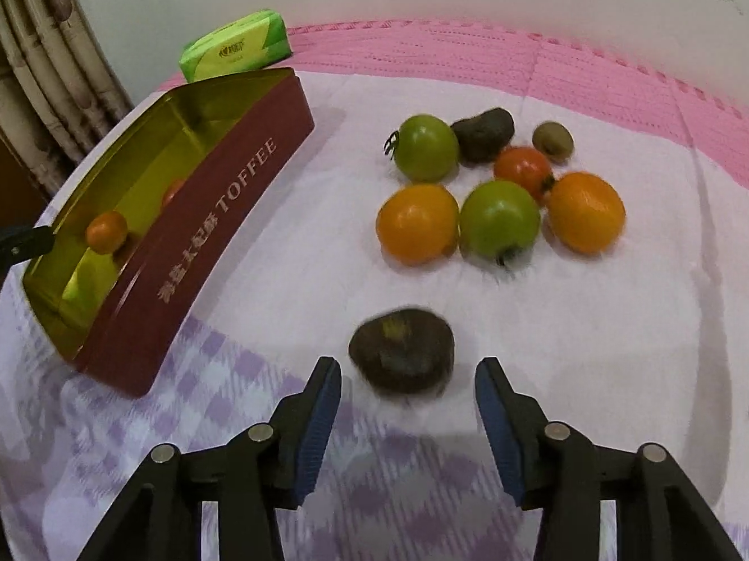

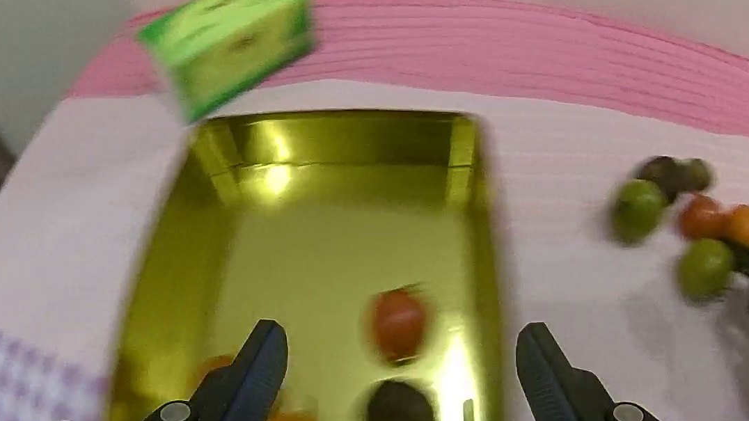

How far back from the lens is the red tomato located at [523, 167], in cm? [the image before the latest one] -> The distance from the camera to the red tomato located at [523, 167] is 16.0 centimetres.
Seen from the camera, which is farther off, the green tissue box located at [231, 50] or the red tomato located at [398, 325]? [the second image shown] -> Comparing how far the green tissue box located at [231, 50] and the red tomato located at [398, 325] are from the camera, the farther is the green tissue box.
